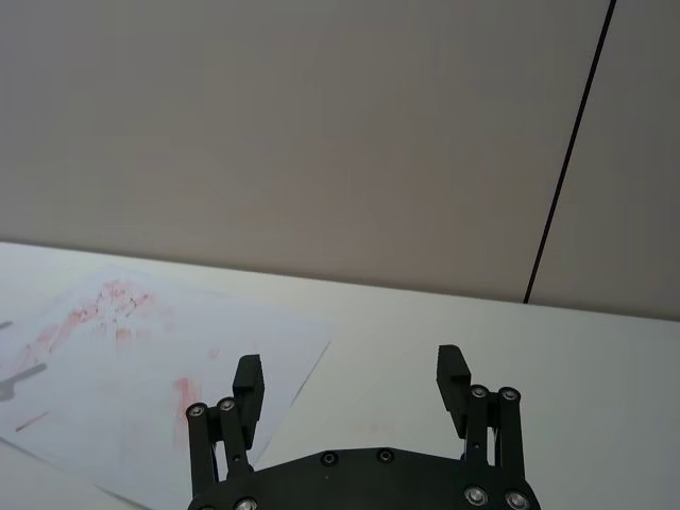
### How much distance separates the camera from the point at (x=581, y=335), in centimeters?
40.5 cm

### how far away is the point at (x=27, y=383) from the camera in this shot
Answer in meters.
0.336 m

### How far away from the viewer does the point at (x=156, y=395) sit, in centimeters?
33.2 cm

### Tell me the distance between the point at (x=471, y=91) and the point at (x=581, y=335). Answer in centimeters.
25.6 cm

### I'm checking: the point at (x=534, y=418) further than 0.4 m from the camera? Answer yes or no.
no

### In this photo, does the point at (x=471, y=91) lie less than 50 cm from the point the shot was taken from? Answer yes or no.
yes

